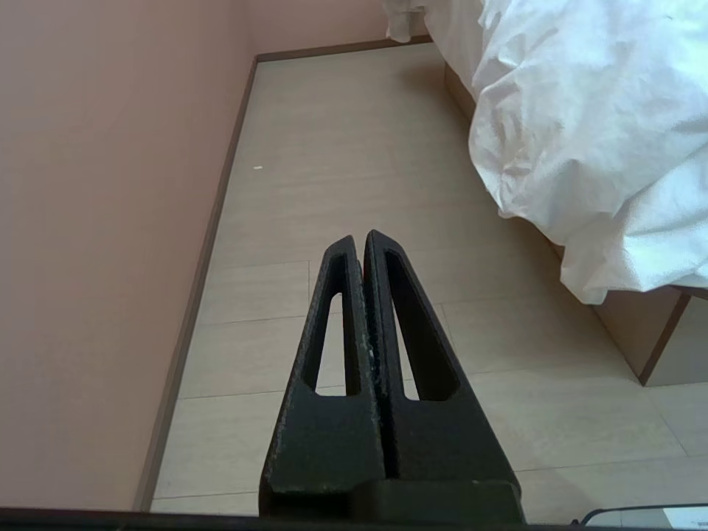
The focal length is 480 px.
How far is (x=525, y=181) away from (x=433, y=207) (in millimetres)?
797

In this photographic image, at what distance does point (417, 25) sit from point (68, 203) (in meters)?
1.820

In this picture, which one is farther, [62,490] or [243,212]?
[243,212]

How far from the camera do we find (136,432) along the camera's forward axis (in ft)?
2.486

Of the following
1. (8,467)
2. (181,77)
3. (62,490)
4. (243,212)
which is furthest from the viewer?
(243,212)

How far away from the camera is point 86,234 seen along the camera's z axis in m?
0.664

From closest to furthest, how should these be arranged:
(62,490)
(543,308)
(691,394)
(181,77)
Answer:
(62,490), (691,394), (543,308), (181,77)

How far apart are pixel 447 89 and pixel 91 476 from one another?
74.59 inches

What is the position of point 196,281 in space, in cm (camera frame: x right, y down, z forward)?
(-38.2, 3.9, 113.2)

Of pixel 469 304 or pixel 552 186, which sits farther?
pixel 469 304

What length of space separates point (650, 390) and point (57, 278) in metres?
0.986

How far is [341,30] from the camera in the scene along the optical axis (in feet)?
8.144

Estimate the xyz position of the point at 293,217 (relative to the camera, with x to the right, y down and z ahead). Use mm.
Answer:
(-177, -140, 1382)

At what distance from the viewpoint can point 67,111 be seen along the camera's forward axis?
25.39 inches

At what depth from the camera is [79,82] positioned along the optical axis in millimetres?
685

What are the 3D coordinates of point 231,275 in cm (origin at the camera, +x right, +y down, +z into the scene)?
(-31.2, 2.6, 120.4)

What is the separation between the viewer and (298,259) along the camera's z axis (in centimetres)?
123.8

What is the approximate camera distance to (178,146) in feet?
3.625

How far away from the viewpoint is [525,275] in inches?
44.68

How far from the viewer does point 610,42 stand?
51.4 cm

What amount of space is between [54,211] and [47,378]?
215mm

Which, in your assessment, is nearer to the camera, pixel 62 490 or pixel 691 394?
pixel 62 490

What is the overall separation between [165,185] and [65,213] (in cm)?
40.2
